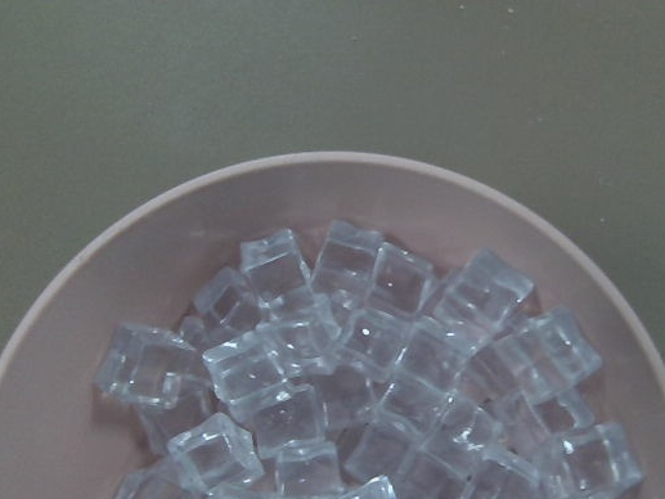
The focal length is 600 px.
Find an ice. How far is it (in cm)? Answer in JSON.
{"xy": [212, 455], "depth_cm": 20.4}
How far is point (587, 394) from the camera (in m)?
0.195
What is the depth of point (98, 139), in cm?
29.2
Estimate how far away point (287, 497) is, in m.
0.207
